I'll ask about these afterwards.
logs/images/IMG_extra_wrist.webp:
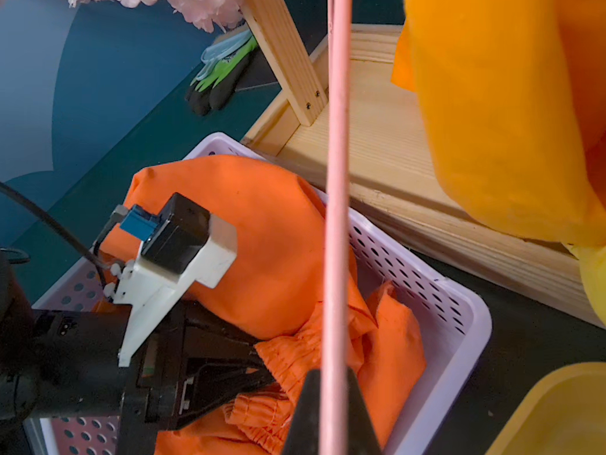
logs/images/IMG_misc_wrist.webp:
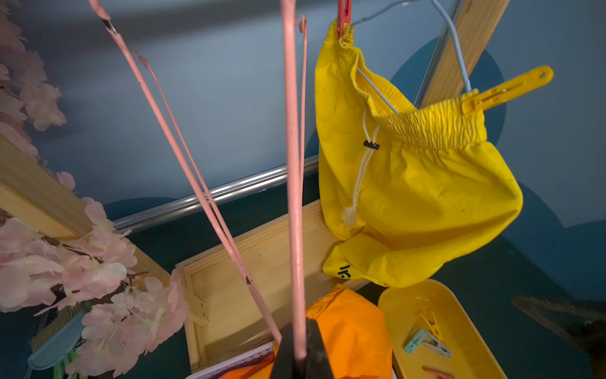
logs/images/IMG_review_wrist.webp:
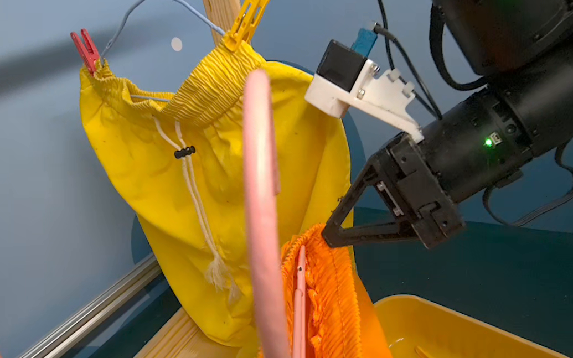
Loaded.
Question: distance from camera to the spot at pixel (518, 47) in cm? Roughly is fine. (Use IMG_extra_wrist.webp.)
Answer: 9 cm

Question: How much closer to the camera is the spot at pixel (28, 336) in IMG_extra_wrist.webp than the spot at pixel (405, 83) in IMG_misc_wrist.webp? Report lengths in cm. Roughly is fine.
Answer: 41 cm

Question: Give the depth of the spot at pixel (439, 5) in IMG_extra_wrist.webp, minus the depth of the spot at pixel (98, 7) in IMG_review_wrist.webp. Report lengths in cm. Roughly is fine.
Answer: -50 cm

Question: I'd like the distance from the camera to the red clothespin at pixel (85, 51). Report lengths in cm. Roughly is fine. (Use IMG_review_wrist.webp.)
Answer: 43 cm

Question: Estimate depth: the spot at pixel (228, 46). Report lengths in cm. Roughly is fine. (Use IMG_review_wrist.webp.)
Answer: 34 cm

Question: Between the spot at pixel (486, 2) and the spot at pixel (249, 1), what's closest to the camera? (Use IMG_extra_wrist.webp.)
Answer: the spot at pixel (486, 2)

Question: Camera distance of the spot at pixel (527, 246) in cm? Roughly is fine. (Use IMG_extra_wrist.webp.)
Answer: 27 cm

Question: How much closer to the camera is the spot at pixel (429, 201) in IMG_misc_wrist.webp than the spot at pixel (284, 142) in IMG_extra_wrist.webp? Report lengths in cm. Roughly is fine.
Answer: 25 cm

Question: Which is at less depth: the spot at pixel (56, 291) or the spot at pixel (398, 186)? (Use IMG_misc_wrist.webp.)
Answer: the spot at pixel (56, 291)

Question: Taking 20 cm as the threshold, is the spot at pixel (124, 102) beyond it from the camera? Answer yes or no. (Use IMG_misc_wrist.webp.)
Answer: yes

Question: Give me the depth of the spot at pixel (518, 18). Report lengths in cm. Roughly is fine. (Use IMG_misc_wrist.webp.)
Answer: 45 cm

